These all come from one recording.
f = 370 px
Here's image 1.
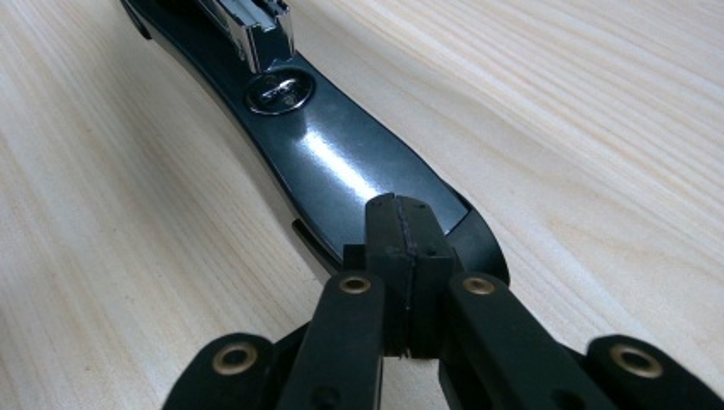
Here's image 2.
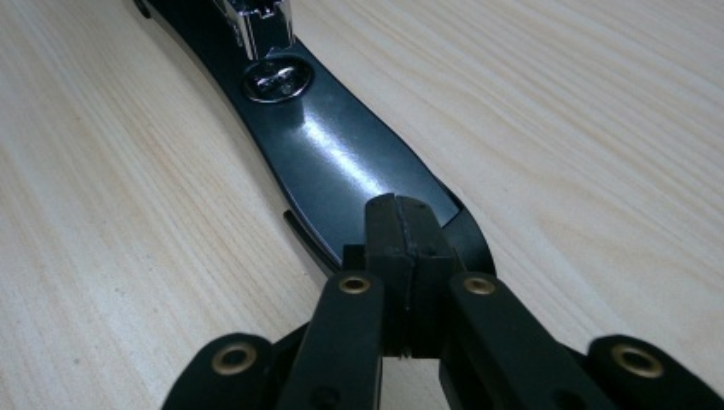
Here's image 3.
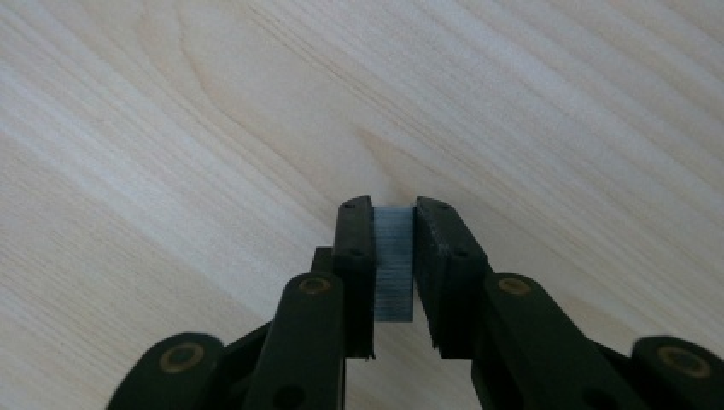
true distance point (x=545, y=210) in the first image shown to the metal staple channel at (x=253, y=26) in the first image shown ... 12.2 cm.
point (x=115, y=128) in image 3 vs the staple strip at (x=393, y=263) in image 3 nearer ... The staple strip at (x=393, y=263) in image 3.
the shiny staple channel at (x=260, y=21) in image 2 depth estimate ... 11.7 cm.
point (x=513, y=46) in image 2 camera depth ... 18.1 cm.
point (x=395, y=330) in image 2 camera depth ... 7.7 cm.
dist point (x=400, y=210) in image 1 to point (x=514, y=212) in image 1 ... 6.5 cm.
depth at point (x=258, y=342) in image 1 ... 6.0 cm.
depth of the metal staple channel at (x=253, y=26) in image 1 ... 12.0 cm.
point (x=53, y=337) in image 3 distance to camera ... 13.0 cm.
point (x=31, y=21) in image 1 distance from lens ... 18.8 cm.
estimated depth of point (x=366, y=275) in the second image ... 7.3 cm.
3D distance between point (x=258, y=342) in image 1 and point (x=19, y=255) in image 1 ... 12.0 cm.
